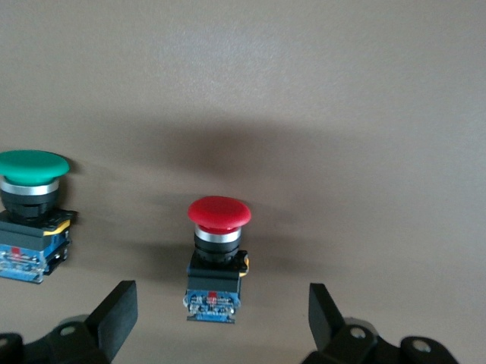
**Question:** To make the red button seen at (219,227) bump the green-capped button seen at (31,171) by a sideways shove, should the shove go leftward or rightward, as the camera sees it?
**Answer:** leftward

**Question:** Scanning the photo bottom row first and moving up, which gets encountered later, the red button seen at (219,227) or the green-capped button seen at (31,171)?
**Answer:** the green-capped button

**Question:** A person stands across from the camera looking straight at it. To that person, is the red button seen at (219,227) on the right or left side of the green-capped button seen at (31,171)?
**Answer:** left

